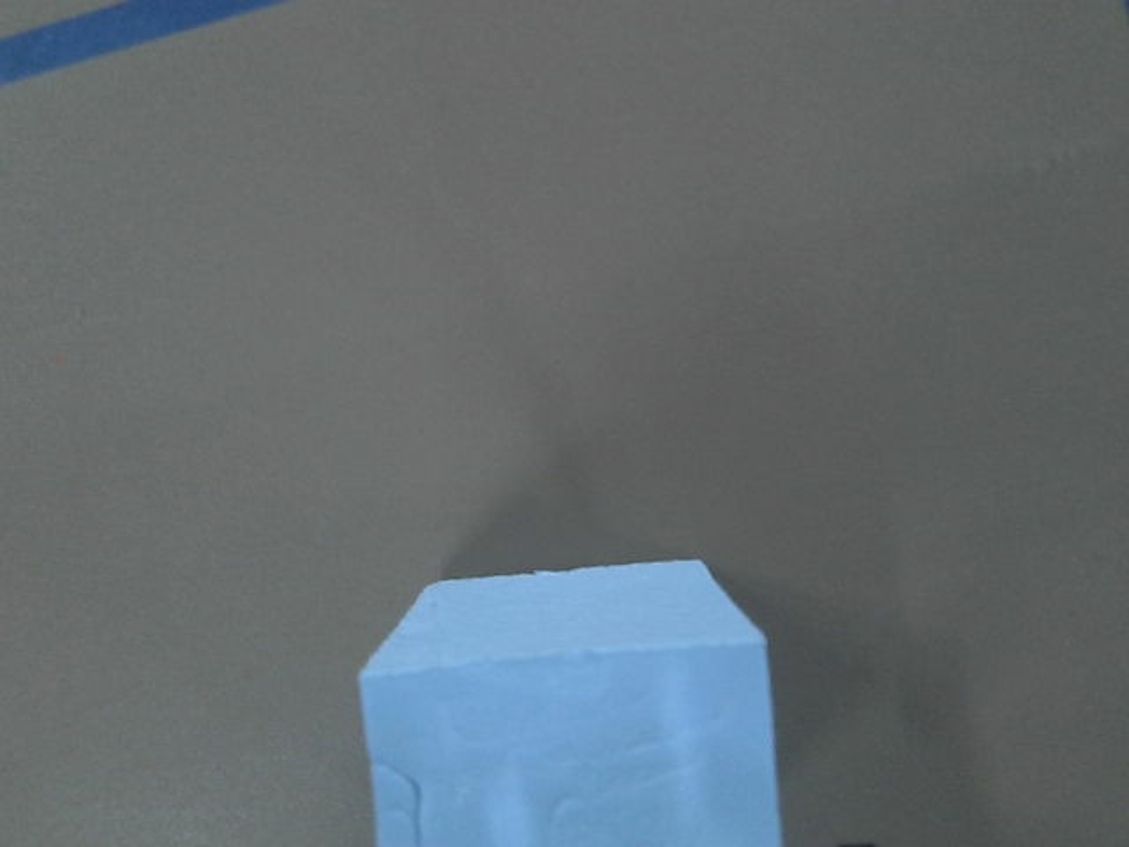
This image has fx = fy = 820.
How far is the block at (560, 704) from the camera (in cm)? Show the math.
Real span ~ 6.0 cm
Edges: (360, 704), (771, 704)
Span in pixels = 771 - 360 = 411 px
Depth = focal length * real span / span in pixels = 820 * 6.0 / 411 = 12.0 cm
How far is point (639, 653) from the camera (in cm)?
12.0
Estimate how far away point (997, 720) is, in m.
0.178
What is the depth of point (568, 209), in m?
0.177
